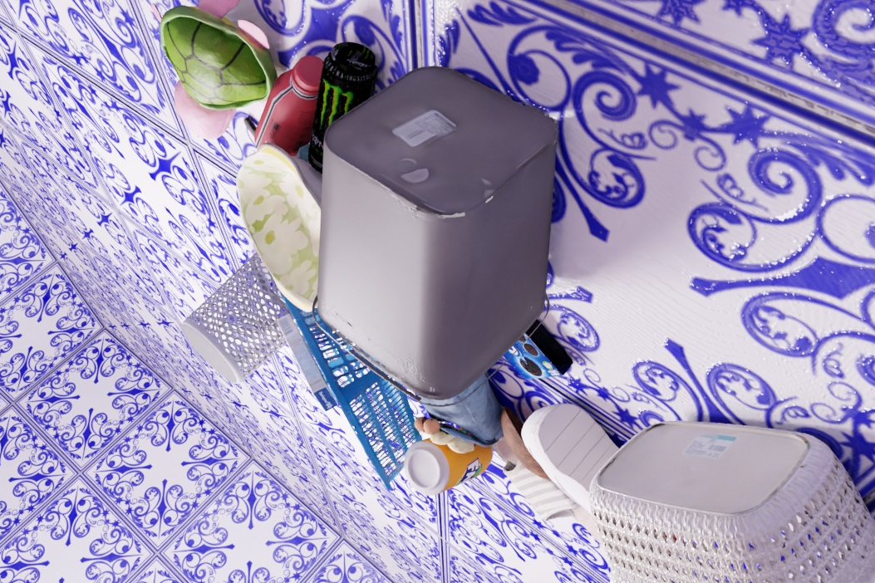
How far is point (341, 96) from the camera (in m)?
0.73
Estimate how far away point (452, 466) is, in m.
1.10
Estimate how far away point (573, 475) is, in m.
0.89
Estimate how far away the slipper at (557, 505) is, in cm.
108.2
